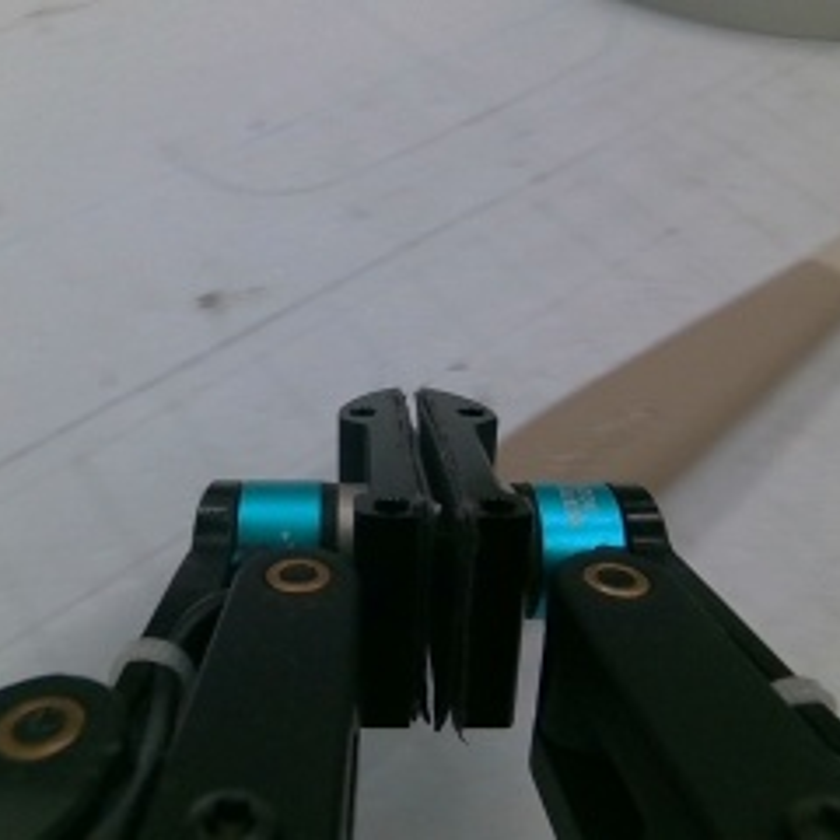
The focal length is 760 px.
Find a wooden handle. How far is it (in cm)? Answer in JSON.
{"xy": [631, 428], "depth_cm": 13.8}
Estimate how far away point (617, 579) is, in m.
0.073
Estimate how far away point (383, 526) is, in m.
0.078
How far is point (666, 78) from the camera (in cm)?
20.9
